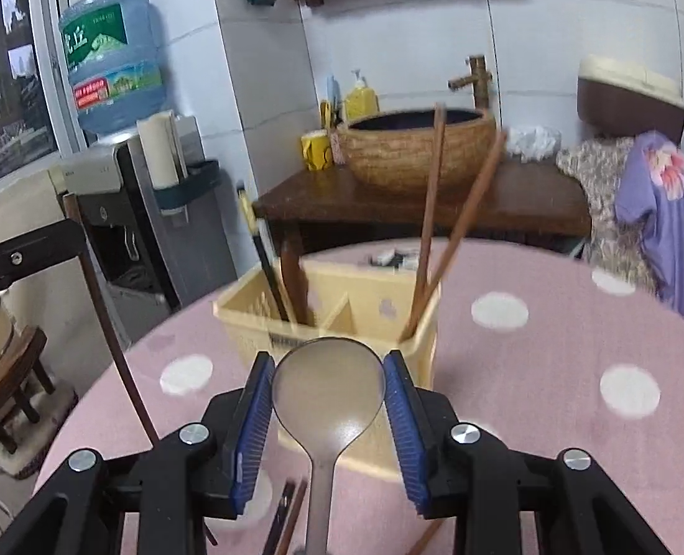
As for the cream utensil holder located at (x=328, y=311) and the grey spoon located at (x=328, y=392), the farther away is the cream utensil holder.
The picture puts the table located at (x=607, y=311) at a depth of 38.7 centimetres.
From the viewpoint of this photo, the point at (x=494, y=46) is 86.8 centimetres away.
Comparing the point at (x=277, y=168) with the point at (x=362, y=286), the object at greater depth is the point at (x=277, y=168).
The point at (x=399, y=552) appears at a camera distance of 22.0 centimetres.
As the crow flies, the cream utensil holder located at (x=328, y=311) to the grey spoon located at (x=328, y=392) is 17.8 centimetres.
